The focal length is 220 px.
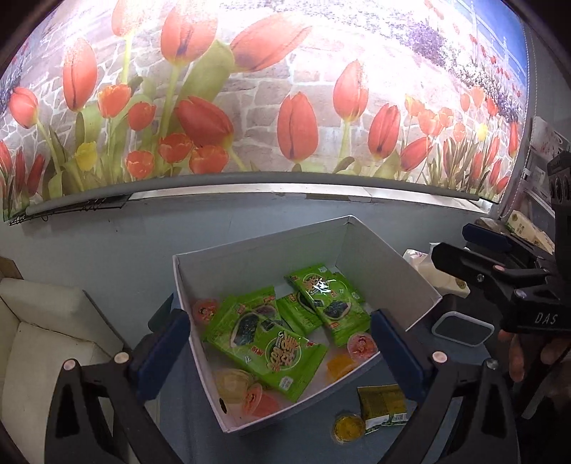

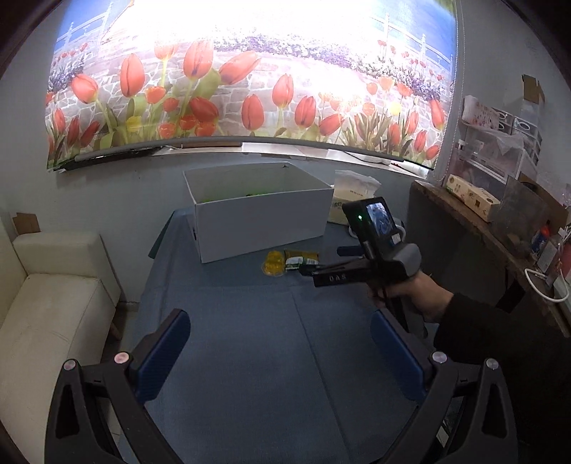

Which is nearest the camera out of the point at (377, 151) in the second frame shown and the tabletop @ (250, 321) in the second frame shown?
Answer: tabletop @ (250, 321) in the second frame shown
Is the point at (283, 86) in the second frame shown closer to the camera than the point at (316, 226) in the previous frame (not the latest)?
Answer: no
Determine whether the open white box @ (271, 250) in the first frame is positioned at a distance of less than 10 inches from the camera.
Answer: no
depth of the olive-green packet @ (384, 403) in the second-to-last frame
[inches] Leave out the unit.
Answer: 8.3
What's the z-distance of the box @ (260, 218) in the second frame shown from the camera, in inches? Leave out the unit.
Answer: 15.5
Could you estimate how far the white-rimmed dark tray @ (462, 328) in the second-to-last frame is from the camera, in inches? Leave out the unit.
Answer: 10.6
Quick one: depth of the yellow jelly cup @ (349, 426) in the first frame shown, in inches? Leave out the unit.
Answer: 7.4
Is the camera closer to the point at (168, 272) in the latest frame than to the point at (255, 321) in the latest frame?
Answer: no
